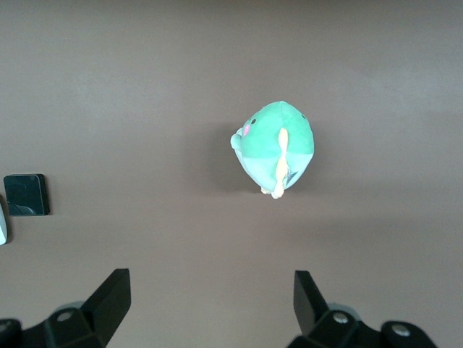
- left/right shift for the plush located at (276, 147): 2.7 inches to the right
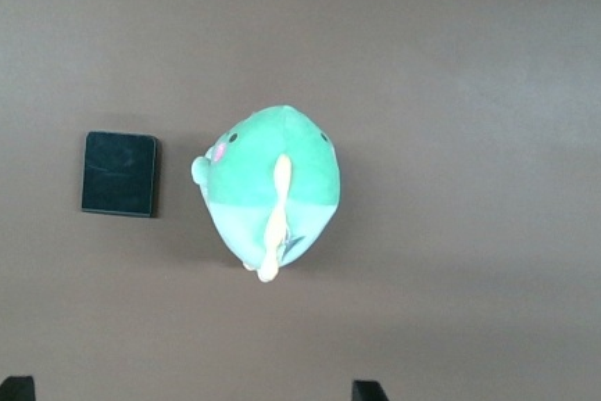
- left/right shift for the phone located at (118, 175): 4.1 inches to the left
